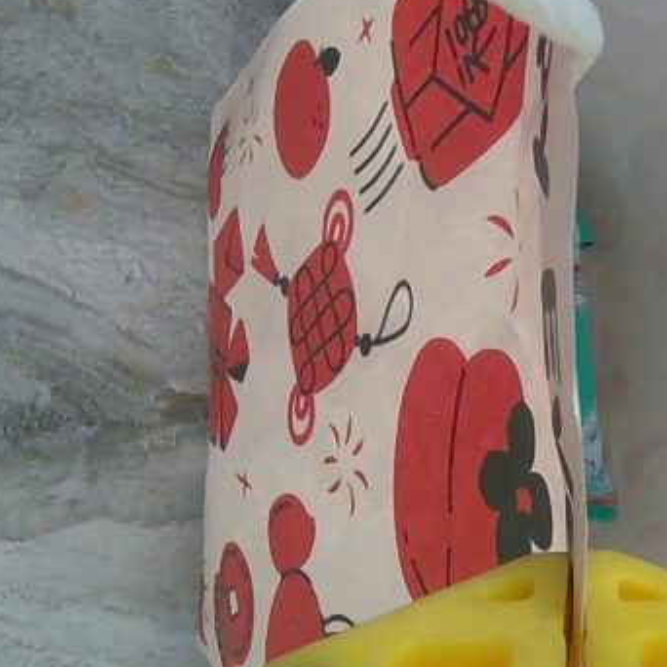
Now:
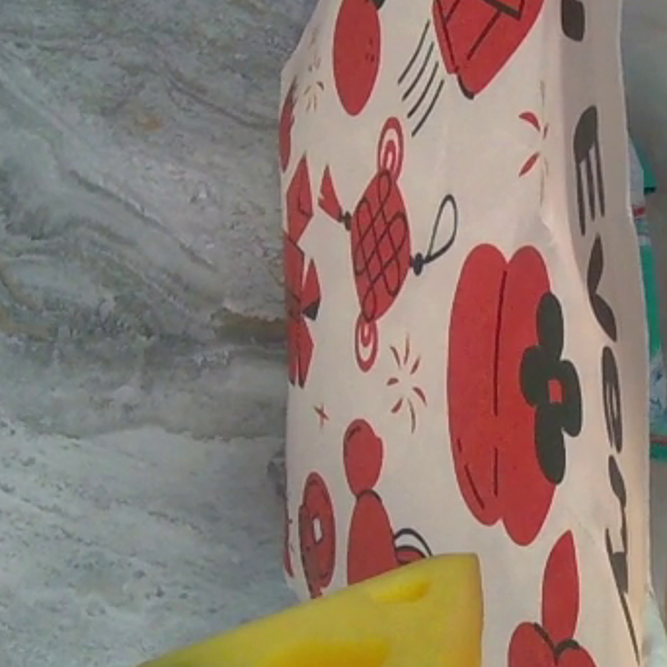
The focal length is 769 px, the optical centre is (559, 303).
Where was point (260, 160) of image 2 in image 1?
[194, 232]
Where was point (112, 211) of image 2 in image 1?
[41, 300]
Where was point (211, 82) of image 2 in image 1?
[138, 156]
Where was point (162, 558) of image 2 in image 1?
[121, 654]
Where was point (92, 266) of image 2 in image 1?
[24, 359]
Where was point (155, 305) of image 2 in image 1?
[94, 393]
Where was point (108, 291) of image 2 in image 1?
[42, 383]
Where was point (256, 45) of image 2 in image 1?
[182, 113]
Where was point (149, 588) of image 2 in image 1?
out of view
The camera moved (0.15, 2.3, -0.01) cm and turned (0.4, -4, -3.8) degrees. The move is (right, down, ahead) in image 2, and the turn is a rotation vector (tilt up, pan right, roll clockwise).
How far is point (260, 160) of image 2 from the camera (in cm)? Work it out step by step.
In image 1: (194, 232)
Lens distortion: small
Without the rotation = (194, 232) rotated by (-0.4, 4, 3.8) degrees = (263, 218)
Parallax in y = 218 - 160 = 58 px
Pixels from centre = 218 - 303 = -85 px
Depth = (focal length * move down - pixels from centre * move ahead) / parallax = (769 * 2.3 - (-85) * (-0.01)) / 58 = (1768.7 - 0.85) / 58 = 1767.85 / 58 = 30.5 cm
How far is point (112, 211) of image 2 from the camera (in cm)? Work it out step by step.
In image 1: (41, 300)
Lens distortion: too large to triangulate
Depth by eye: about 27.7 cm
